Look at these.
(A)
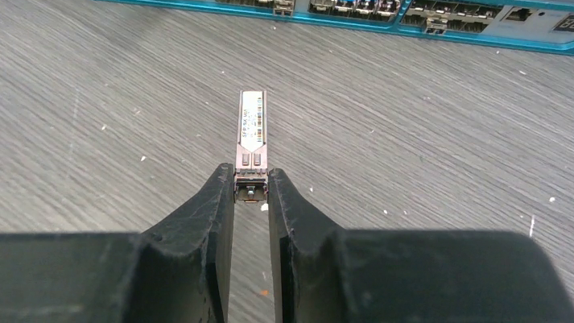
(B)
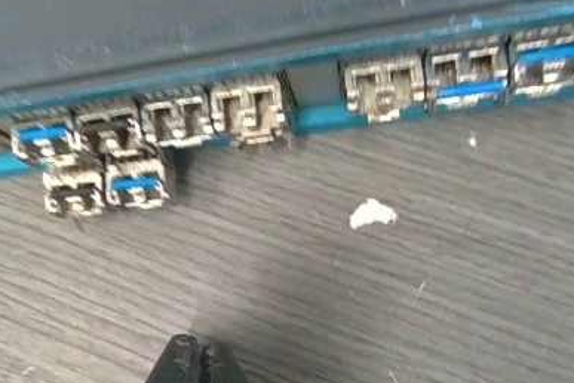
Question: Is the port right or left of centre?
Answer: Right

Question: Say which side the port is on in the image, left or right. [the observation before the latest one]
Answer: Right

